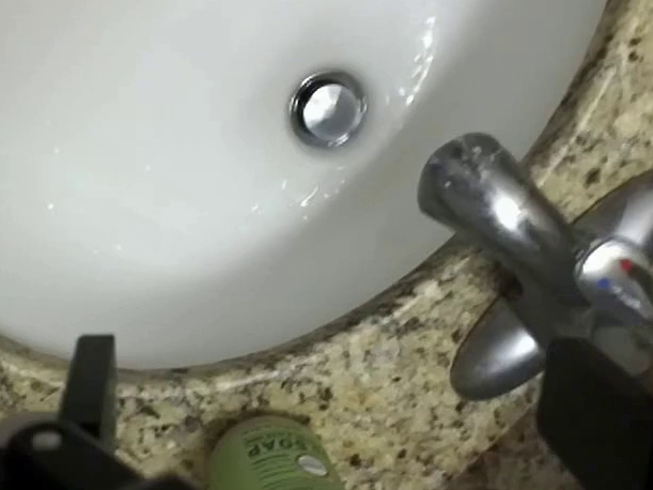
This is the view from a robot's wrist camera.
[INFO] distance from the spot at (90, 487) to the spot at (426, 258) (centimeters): 35.2
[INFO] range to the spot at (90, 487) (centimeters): 9.8
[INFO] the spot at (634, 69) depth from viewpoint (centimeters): 43.7
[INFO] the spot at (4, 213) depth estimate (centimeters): 36.3
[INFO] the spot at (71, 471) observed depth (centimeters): 10.2
